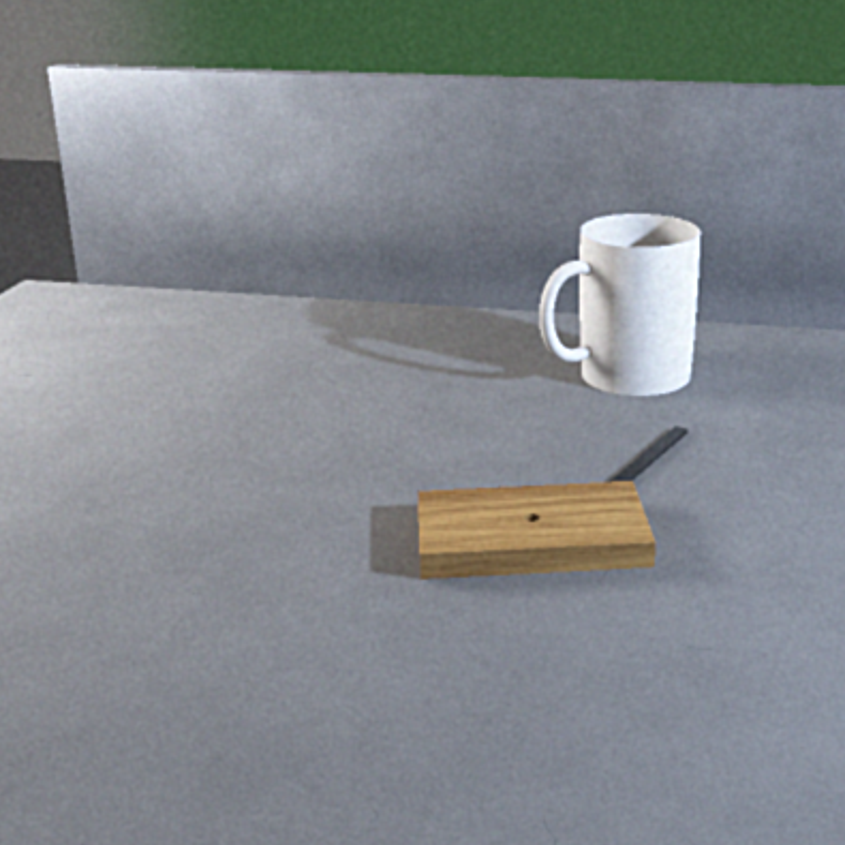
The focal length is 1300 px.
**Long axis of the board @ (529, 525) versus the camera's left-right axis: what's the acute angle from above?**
1°

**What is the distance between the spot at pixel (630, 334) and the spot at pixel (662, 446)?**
4.2 inches

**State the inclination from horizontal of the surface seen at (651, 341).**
88°

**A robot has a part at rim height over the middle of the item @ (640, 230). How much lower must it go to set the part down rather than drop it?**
4.5 inches

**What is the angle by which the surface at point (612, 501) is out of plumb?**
90°

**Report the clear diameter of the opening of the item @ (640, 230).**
3.4 inches

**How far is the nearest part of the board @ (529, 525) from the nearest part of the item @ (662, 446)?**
0.3 inches

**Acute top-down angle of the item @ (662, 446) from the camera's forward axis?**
37°

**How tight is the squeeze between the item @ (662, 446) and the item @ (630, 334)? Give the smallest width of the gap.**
2.5 inches

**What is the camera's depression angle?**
25°

